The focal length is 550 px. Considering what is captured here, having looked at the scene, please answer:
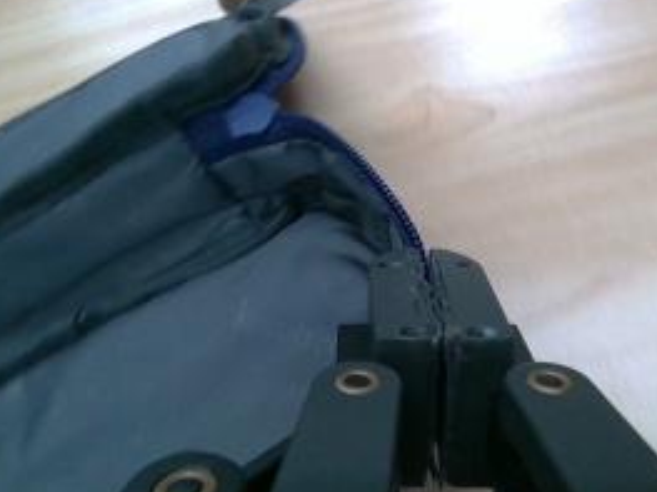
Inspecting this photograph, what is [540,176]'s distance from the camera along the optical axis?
153mm

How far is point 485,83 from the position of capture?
175mm

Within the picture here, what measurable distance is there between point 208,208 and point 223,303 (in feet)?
0.12

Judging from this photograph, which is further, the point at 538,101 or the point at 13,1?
the point at 13,1

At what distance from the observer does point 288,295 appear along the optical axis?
0.17 metres

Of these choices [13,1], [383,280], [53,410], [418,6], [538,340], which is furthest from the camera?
[13,1]

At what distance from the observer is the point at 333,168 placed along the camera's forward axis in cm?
16.9

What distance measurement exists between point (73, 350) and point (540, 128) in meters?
0.16

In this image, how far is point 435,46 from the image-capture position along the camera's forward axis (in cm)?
19.0

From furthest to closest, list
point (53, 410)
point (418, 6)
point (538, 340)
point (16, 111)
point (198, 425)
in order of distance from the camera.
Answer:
point (16, 111) > point (418, 6) > point (53, 410) > point (198, 425) > point (538, 340)

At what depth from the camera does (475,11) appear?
19.2 centimetres

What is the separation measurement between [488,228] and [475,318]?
0.08 meters

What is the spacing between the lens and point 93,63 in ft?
0.85

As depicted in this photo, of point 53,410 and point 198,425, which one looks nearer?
point 198,425

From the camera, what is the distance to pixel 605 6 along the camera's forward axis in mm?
173

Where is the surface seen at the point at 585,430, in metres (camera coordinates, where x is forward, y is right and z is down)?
(0.058, 0.029, 0.021)

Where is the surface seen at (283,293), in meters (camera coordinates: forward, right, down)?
(0.167, -0.013, 0.015)

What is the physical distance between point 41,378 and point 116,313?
3.0 cm

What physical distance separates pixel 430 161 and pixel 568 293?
5.9 cm

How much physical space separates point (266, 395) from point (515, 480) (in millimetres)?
90

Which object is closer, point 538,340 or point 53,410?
point 538,340

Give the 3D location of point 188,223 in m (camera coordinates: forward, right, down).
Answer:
(0.190, -0.047, -0.008)

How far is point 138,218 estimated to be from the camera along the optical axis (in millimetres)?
188
